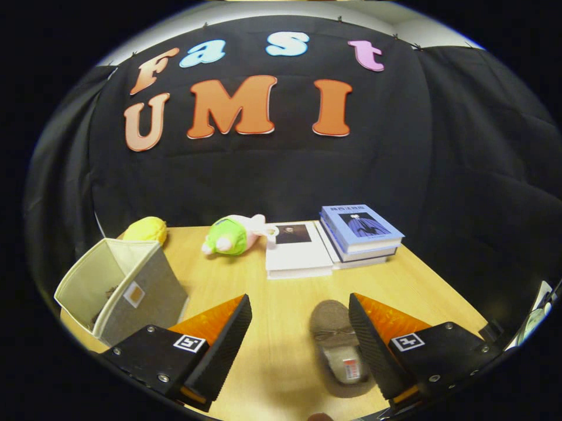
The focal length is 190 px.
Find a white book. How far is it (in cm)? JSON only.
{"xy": [297, 258], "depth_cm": 46.9}
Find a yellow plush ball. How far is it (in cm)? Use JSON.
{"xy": [146, 230], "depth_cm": 46.2}
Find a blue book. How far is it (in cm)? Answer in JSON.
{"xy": [365, 233], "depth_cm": 45.5}
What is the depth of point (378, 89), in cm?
62.8
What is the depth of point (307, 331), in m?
0.289
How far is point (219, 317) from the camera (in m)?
0.099
